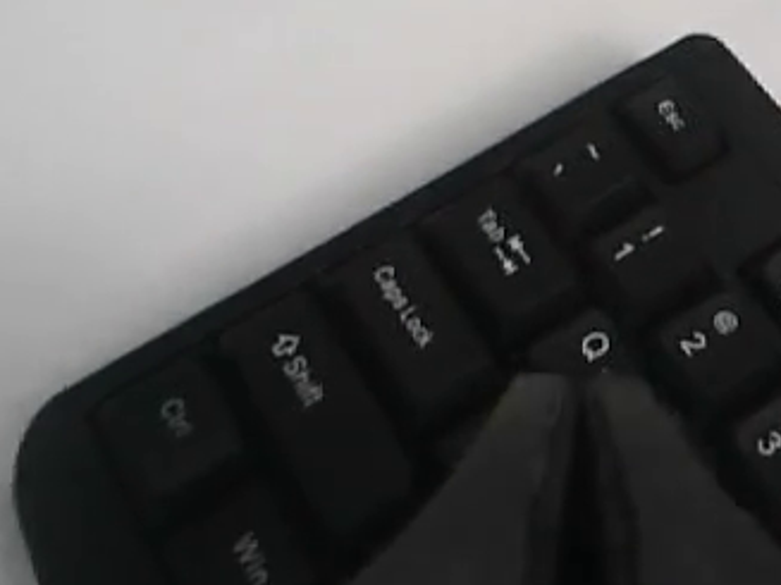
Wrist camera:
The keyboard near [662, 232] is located 3.2 in from the end effector's fingertips.
